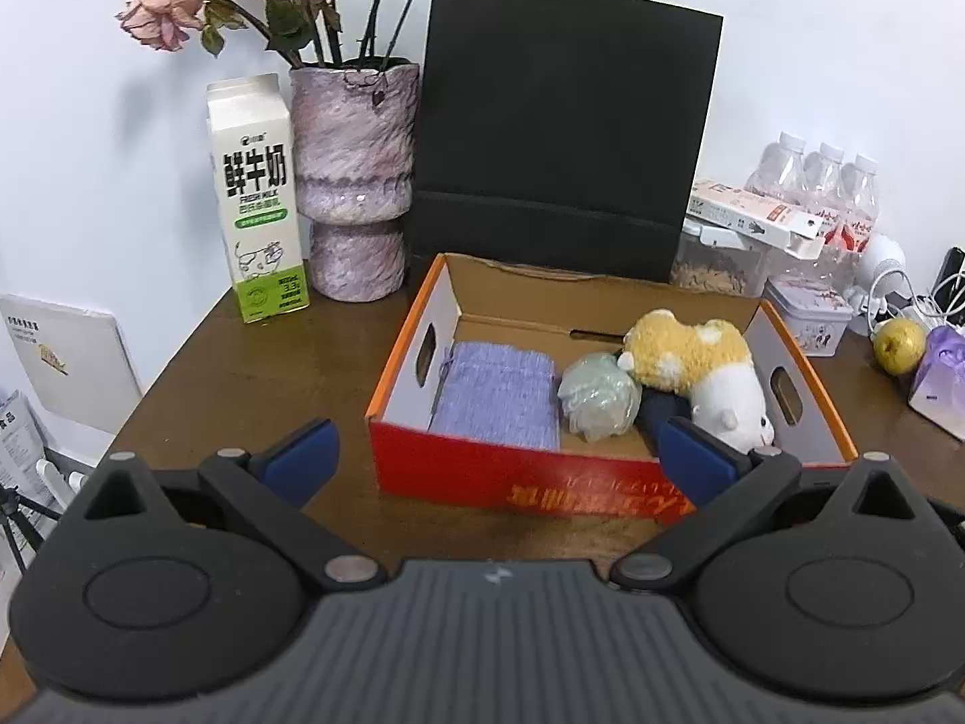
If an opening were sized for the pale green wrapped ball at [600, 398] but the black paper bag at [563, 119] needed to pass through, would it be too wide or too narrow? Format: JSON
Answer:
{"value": "too narrow"}
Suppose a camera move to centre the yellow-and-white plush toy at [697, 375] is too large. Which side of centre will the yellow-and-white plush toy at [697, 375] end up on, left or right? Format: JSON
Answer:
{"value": "left"}
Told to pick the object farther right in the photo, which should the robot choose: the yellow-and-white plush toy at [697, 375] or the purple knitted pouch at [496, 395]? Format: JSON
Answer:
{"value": "the yellow-and-white plush toy"}
